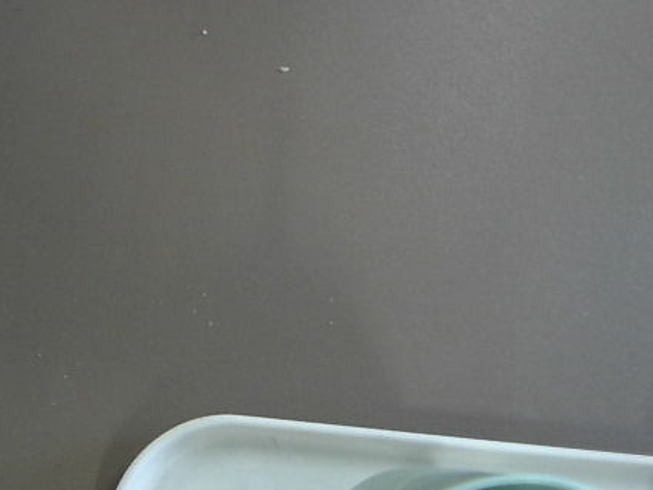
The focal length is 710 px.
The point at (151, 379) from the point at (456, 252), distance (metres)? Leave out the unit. 0.114
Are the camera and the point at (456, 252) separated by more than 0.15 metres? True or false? True.
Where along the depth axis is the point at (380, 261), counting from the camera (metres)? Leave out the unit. 0.250
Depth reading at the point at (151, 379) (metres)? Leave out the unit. 0.228
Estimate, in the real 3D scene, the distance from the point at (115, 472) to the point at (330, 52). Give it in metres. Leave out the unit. 0.163
